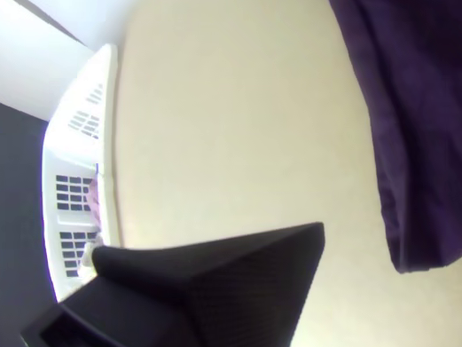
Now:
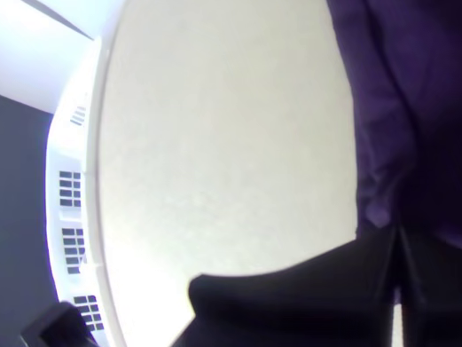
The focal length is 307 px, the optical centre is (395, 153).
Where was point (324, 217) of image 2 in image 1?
[345, 211]
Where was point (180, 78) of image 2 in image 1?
[200, 94]
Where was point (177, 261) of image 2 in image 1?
hidden
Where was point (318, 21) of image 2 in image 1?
[331, 56]
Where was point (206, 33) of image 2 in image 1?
[224, 55]
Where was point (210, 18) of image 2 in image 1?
[227, 41]
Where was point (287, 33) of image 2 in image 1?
[304, 63]
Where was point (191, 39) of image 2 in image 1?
[208, 59]
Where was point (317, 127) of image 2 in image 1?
[334, 142]
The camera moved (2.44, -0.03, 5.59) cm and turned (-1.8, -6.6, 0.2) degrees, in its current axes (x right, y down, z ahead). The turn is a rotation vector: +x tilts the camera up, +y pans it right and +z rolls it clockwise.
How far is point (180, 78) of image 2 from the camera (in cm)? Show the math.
Same point in image 1: (200, 94)
Lens distortion: too large to triangulate
Depth ≈ 20.4 cm
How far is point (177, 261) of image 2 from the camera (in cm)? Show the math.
Same point in image 1: hidden, so can't triangulate
Depth ≈ 17.4 cm
